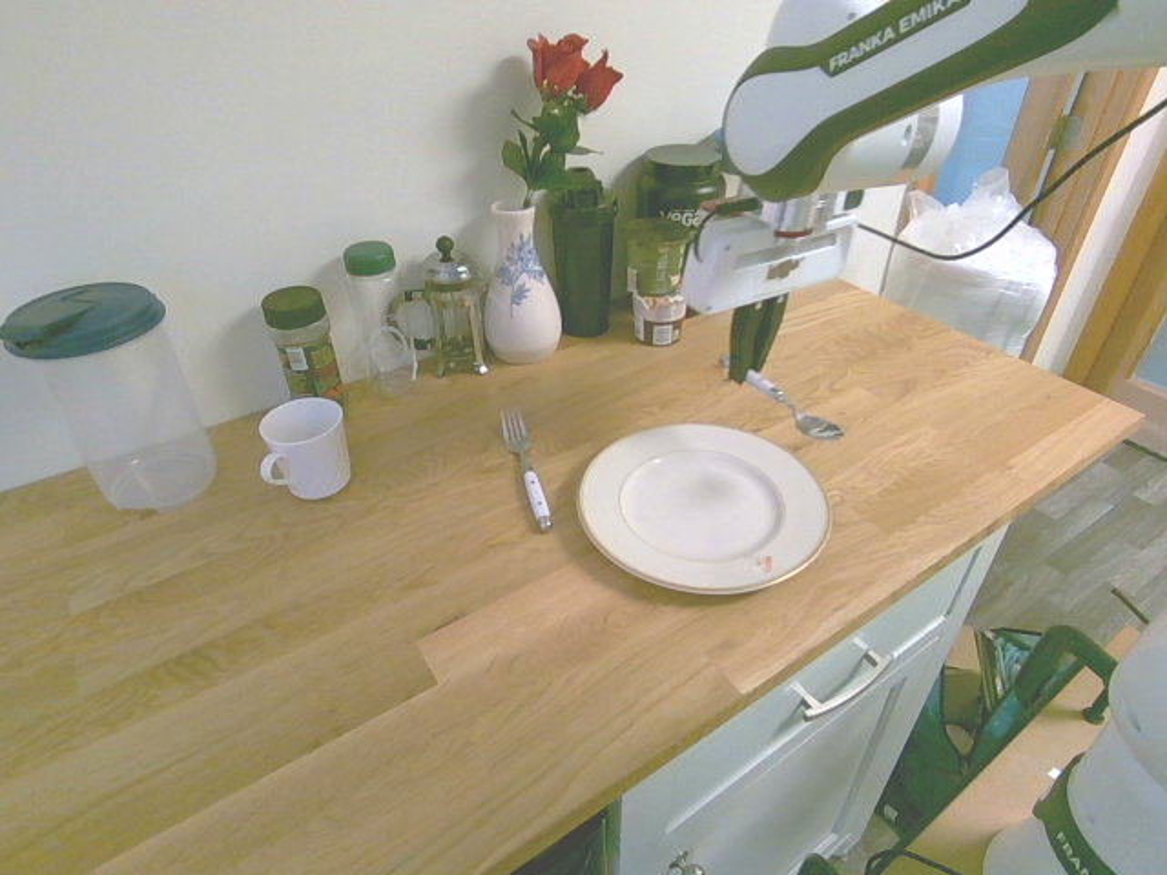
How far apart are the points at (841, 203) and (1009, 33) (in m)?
0.296
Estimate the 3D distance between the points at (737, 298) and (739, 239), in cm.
5.8
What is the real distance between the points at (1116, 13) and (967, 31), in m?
0.064
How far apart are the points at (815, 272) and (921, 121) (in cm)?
22.0
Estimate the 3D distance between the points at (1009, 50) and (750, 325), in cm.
35.9
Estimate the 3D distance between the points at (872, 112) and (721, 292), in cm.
23.5
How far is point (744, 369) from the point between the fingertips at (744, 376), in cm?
2.5
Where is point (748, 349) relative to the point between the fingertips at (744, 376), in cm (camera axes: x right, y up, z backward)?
-0.5, 2.4, 3.9
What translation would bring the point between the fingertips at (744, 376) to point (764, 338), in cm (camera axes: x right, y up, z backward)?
1.3, 3.6, 3.3
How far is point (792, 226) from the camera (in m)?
0.625
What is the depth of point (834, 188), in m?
0.507
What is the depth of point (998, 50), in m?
0.363
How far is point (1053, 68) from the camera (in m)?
0.368
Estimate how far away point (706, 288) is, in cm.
63.1
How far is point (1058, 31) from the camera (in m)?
0.344
